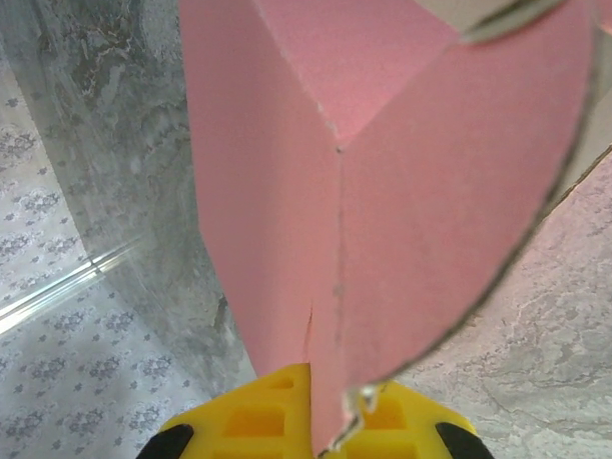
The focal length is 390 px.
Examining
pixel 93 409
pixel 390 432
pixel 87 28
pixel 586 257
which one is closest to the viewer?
pixel 390 432

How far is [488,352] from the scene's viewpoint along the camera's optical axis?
17.5cm

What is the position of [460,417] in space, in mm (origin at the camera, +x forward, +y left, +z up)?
(65, -26, -32)

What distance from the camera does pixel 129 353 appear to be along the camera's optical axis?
2.302 feet

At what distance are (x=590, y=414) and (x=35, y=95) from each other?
22.35 inches

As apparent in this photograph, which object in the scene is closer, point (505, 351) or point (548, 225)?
point (548, 225)

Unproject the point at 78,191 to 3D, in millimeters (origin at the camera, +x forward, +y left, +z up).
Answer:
(546, 317, 53)

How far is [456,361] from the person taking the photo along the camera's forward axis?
0.193 m

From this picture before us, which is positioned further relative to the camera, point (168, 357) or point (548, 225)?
point (168, 357)

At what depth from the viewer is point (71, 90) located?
366 millimetres

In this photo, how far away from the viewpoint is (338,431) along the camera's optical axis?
0.197 feet

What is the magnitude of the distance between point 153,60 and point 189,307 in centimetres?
30.1

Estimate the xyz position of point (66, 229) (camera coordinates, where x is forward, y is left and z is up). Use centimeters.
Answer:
(67.9, 41.6, 0.0)

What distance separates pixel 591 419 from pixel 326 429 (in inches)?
6.05

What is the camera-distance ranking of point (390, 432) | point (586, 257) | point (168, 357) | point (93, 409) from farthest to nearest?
point (168, 357)
point (93, 409)
point (586, 257)
point (390, 432)

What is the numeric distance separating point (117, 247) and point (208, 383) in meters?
0.252

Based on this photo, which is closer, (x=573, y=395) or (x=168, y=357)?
(x=573, y=395)

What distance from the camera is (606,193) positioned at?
11.2 cm

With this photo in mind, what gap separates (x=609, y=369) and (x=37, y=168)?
0.671 metres

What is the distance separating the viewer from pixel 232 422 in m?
0.069

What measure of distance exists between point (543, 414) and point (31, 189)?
67.1 centimetres

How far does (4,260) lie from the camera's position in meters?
0.624

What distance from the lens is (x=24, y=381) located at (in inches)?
25.21
